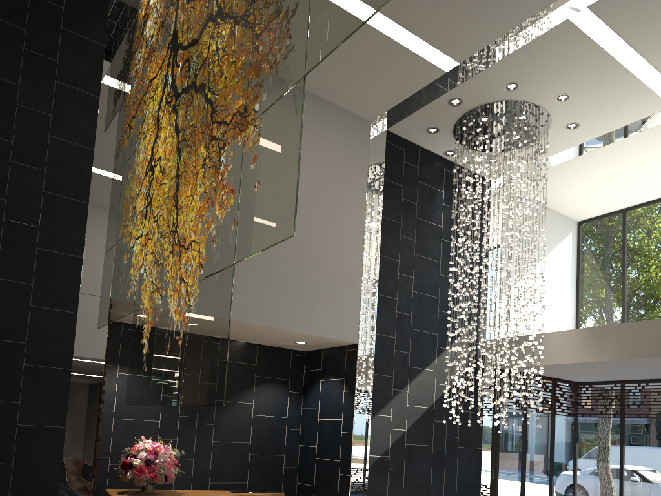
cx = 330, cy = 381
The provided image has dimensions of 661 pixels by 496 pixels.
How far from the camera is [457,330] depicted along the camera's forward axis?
7.23 m

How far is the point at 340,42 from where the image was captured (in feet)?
5.73

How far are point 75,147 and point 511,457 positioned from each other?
301 inches

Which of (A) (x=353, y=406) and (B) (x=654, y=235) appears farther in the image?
(B) (x=654, y=235)

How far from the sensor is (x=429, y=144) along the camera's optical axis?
8291 mm

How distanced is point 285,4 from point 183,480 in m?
6.18

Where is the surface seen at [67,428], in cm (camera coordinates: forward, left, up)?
(537, 254, -45)

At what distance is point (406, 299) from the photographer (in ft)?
26.4

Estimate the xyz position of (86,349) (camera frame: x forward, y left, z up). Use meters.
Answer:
(5.50, 2.41, 0.32)

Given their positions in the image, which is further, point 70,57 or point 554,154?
point 554,154

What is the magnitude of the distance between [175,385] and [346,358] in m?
5.15

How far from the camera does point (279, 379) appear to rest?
8.26m

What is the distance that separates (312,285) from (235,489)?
9.93ft

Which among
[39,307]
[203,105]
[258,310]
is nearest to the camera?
[203,105]

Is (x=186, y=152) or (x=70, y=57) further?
(x=70, y=57)

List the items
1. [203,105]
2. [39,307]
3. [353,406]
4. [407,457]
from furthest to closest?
[407,457]
[353,406]
[39,307]
[203,105]

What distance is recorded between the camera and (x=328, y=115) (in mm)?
7364

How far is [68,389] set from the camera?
5.38m

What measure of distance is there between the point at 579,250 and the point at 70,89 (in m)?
9.03

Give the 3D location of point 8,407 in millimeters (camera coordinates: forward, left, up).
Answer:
(5083, 2945, -232)

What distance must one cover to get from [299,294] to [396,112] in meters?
2.89

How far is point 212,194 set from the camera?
2.50 metres

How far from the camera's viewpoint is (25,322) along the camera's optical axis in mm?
5195
